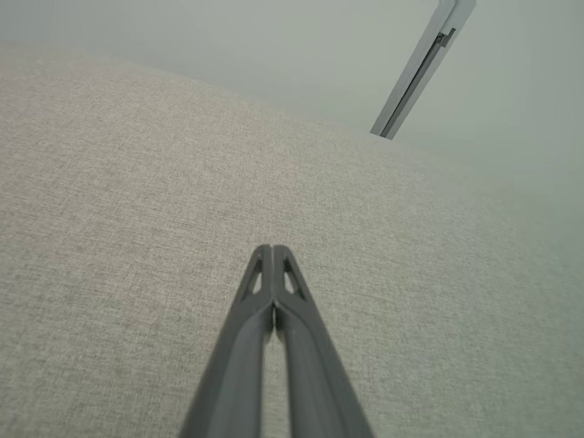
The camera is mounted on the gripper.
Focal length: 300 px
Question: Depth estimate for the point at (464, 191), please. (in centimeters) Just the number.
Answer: 34

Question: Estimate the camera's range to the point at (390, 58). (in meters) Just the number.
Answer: 0.62

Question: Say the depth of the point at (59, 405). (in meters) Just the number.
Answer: 0.11

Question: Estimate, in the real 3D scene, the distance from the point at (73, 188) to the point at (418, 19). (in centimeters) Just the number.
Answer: 65

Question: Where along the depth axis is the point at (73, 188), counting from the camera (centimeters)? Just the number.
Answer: 18

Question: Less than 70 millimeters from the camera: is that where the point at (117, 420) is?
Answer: nope

